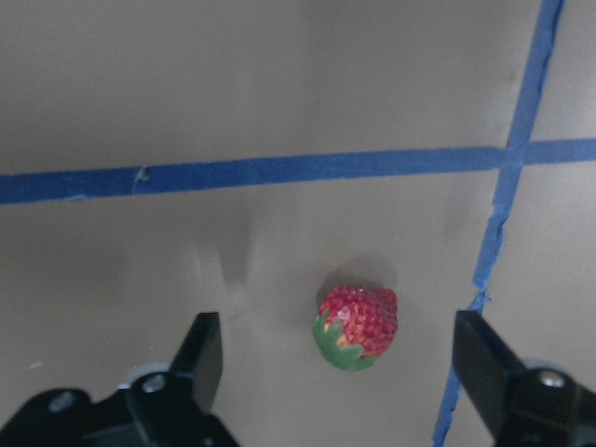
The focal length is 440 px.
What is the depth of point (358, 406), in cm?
21.9
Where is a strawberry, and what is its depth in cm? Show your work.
Pixel: (355, 326)
Edges: (313, 328), (397, 328)
Span in the image = 397 - 313 = 84 px
Actual span ≈ 3.2 cm
Distance from the camera = focal length × actual span / span in the image = 440 × 3.2 / 84 = 16.8 cm
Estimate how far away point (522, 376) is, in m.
0.107
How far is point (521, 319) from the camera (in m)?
0.215
